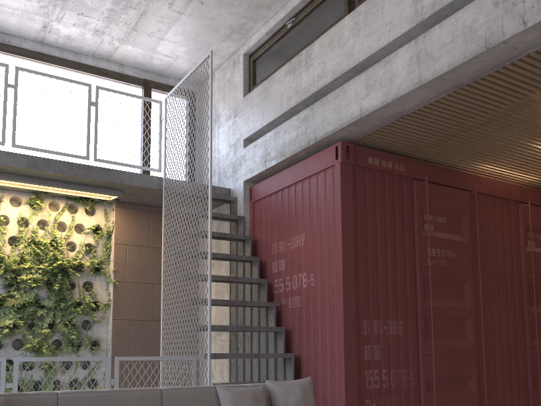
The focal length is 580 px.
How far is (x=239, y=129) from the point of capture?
7.97 metres

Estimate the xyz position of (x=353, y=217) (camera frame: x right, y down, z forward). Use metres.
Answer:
(0.86, 0.15, 6.09)

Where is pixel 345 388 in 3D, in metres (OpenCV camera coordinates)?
(0.74, 1.80, 5.52)

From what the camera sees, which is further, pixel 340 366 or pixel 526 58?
pixel 340 366

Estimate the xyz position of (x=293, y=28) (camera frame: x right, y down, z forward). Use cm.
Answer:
(28, -203, 729)

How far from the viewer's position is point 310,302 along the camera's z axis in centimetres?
625

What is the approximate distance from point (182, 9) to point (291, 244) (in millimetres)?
3118

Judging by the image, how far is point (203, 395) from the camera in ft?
12.0

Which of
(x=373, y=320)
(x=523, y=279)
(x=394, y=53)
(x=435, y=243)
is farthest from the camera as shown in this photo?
(x=523, y=279)

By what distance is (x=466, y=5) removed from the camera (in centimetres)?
501

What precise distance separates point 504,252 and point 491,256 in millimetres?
273

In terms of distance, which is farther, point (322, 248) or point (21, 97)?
point (21, 97)

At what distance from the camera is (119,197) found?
25.7 feet

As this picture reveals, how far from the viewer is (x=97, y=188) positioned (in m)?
7.32

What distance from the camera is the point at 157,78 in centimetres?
894

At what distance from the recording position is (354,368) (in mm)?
5630

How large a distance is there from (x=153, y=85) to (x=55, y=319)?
3644 millimetres

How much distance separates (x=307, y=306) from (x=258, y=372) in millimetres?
1116

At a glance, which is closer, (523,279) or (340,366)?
(340,366)

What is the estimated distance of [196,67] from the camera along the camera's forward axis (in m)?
6.84

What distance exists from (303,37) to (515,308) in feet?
13.7

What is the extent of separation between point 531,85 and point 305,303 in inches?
119

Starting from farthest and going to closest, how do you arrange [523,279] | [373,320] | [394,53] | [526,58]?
[523,279] → [373,320] → [394,53] → [526,58]
